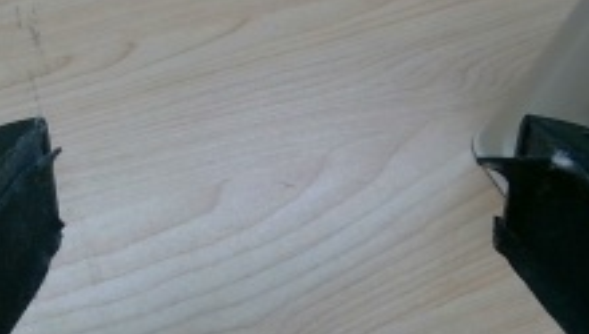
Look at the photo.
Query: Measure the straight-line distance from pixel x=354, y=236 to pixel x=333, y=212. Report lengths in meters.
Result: 0.014m
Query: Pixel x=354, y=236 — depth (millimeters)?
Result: 260mm
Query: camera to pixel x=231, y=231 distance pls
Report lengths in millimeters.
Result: 252mm
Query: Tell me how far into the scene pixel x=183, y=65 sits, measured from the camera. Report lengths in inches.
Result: 11.9in
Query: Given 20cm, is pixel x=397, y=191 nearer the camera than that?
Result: nope
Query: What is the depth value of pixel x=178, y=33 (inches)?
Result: 12.3in
